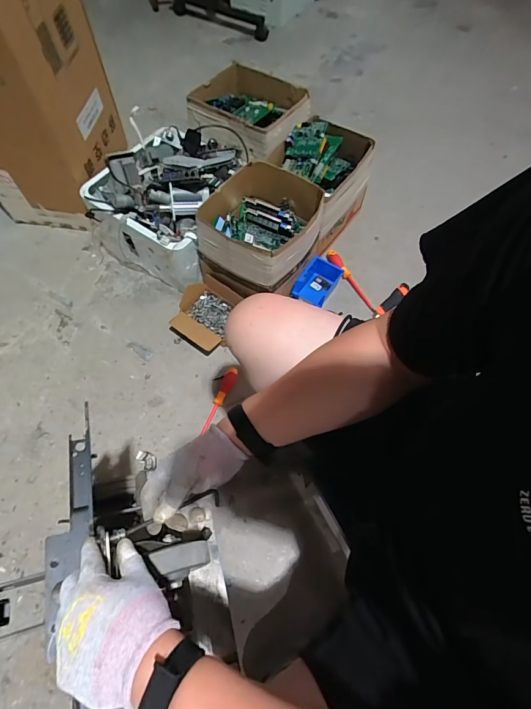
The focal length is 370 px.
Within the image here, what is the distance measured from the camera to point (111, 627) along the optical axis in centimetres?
32.6

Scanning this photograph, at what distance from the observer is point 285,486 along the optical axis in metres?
0.910

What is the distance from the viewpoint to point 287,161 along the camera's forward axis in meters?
1.080

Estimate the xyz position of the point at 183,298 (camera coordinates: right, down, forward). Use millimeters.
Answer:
(-240, -164, 1097)

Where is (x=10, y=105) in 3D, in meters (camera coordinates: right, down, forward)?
(-0.592, -0.576, 0.866)

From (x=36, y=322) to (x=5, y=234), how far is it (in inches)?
15.39

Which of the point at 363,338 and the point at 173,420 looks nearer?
the point at 363,338

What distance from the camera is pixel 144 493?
18.51 inches

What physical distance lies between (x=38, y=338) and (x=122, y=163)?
544 mm

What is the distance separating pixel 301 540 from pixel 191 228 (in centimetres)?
84.5

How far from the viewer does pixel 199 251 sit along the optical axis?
3.377ft

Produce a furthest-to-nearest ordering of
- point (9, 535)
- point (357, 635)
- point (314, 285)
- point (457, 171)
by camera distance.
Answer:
1. point (457, 171)
2. point (314, 285)
3. point (9, 535)
4. point (357, 635)

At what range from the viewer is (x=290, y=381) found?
1.454ft

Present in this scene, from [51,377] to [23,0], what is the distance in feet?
2.759

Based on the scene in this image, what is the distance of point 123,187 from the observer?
0.980 metres

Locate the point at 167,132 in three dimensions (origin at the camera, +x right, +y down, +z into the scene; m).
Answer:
(-0.283, -0.643, 1.083)

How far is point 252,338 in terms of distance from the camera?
537 millimetres

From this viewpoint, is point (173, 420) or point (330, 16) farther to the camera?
point (330, 16)

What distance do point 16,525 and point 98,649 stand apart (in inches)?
28.04

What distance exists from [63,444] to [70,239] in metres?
0.674

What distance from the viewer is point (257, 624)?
0.768 metres

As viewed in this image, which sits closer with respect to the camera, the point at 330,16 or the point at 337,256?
the point at 337,256

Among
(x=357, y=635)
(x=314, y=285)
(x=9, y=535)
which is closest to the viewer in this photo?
(x=357, y=635)
